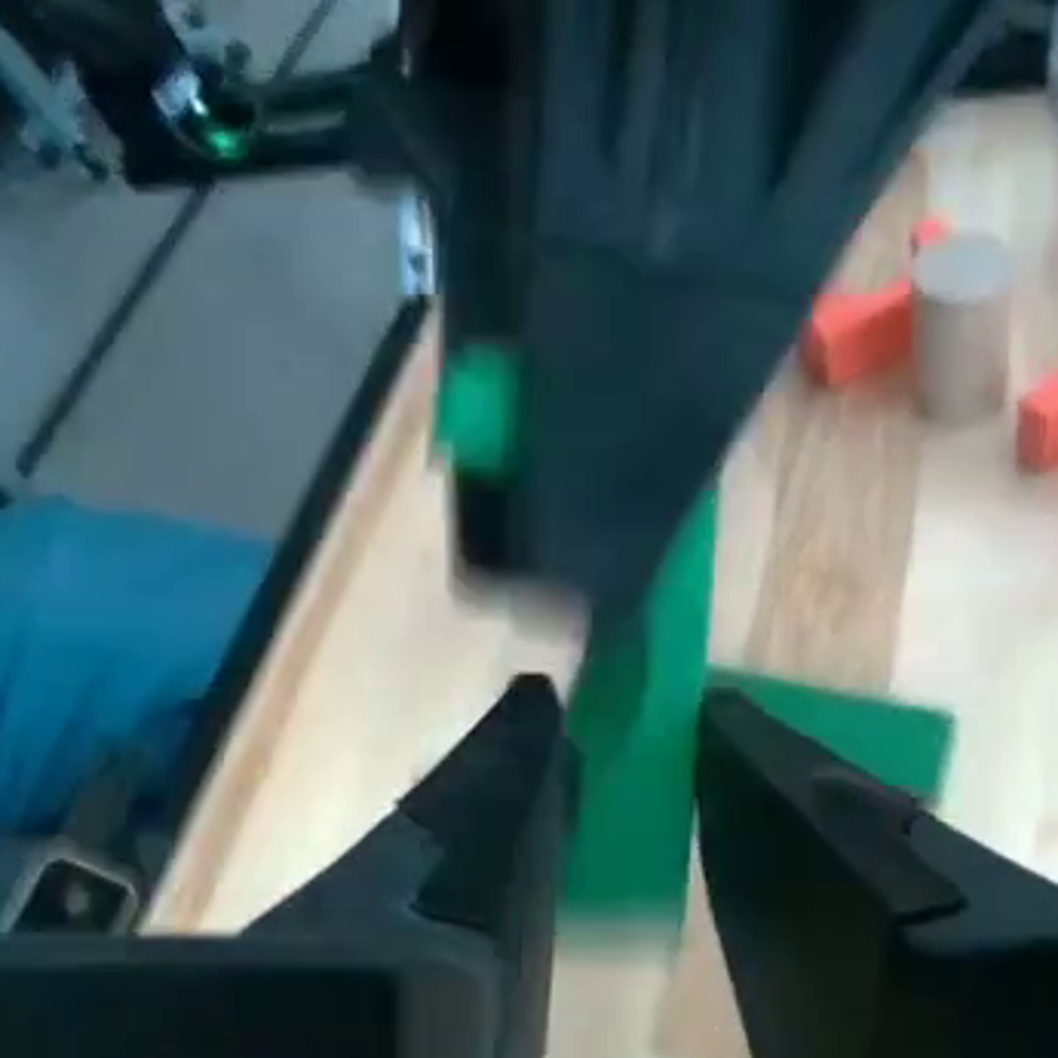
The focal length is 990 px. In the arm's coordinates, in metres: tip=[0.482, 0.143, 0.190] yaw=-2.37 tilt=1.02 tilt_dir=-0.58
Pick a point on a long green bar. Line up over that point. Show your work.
Long green bar: pixel (633, 663)
Where the gripper would land: (629, 727)
Error right in the picture ≈ 0.004 m
Error up in the picture ≈ 0.001 m
Picture right, in the arm's axes = (cos(yaw), sin(yaw)) = (cos(-2.37), sin(-2.37)) = (-0.717, -0.697)
Picture up, in the arm's axes = (-sin(yaw), cos(yaw)) = (0.697, -0.717)
Move = error right × picture right + error up × picture up = 0.004 × (-0.717, -0.697) + 0.001 × (0.697, -0.717) = (-0.002, -0.004) m
Goal = tip + move = (0.482, 0.143) + (-0.002, -0.004) = (0.480, 0.139) m
Distance to move = √((-0.002)² + (-0.004)²) = 0.004 m
Lined up before the move (within 0.02 m)? 0.004 < 0.02, so yes
